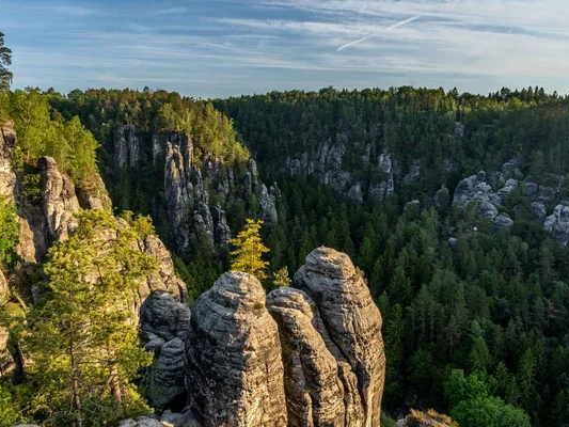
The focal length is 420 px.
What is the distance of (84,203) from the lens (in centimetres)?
4334

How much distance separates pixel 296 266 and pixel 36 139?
44.7 m

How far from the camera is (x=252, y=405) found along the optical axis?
1764cm

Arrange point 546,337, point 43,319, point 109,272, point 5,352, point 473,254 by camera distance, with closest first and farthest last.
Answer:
point 43,319, point 109,272, point 5,352, point 546,337, point 473,254

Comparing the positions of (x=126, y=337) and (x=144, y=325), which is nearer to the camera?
(x=126, y=337)

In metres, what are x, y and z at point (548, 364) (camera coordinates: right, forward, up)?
(31.63, 50.92, -18.13)

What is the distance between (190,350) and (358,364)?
8348 mm

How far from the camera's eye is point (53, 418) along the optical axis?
56.5ft

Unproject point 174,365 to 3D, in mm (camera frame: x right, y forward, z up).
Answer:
(-6125, 23337, -8474)

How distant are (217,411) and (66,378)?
21.4ft

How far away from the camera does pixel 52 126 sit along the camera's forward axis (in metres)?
44.4

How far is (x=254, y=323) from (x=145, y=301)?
20.3 meters

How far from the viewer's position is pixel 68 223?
38.3 m

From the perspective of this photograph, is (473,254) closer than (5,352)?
No

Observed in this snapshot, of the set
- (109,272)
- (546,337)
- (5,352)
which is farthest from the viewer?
(546,337)

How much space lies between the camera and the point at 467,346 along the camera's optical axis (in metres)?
53.6

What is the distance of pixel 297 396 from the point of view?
63.6ft

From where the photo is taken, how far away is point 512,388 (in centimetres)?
4462

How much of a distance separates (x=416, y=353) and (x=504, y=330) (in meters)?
12.9

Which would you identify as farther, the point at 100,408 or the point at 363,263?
the point at 363,263

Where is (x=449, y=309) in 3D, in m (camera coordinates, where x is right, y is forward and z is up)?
(22.28, 56.97, -12.88)

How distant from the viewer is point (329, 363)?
1980 centimetres

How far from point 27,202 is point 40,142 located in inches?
243
